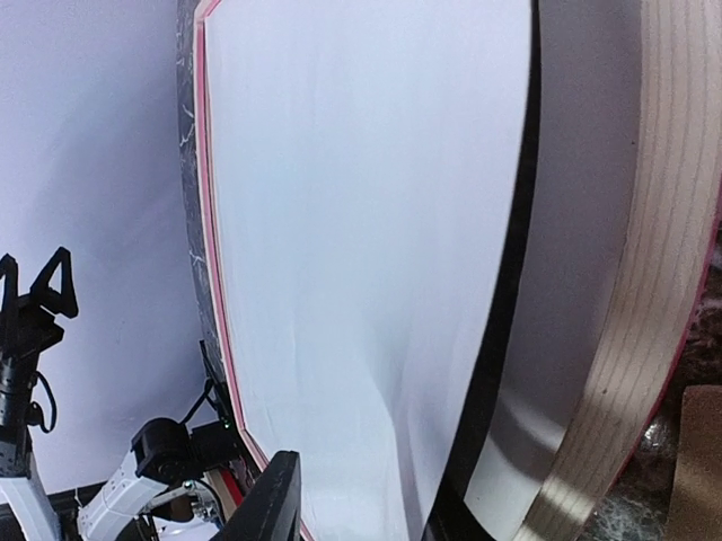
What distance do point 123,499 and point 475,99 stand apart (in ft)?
1.961

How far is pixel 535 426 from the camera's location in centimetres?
9.3

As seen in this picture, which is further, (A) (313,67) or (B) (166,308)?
(B) (166,308)

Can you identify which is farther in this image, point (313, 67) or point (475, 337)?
point (313, 67)

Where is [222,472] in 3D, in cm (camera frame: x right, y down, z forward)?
(-28.0, 44.0, 73.6)

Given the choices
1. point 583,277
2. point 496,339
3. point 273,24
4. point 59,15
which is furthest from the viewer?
point 59,15

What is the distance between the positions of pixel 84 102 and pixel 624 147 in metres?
0.620

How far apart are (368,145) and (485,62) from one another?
0.052m

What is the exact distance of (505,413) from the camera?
0.101m

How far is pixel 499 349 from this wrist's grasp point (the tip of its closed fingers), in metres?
0.050

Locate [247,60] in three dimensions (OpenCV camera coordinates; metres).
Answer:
(-0.061, -0.125, 0.199)

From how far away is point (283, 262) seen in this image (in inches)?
8.11

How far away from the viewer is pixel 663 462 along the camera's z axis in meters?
0.061

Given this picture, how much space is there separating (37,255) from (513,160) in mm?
634

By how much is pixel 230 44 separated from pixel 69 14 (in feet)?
1.402

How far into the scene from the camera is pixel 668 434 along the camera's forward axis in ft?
0.200

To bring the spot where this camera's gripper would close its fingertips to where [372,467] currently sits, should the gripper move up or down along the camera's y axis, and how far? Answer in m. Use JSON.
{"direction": "down", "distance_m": 0.038}

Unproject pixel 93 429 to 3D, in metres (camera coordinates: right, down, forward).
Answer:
(-0.485, 0.298, 0.573)

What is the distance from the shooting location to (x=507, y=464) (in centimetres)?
10.3

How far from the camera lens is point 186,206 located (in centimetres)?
51.9

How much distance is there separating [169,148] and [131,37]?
0.189 metres

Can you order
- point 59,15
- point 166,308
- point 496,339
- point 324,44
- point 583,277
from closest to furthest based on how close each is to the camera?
point 583,277, point 496,339, point 324,44, point 59,15, point 166,308

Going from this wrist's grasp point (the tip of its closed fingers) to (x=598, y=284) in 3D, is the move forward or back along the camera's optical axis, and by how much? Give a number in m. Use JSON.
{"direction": "back", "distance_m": 0.021}

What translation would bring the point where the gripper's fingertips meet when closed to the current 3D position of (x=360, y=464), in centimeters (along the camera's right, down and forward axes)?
(0.4, 4.2, 7.9)

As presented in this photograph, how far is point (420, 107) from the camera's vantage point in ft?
0.346

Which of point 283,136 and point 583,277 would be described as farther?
point 283,136

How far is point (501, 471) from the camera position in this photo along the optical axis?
0.346 feet
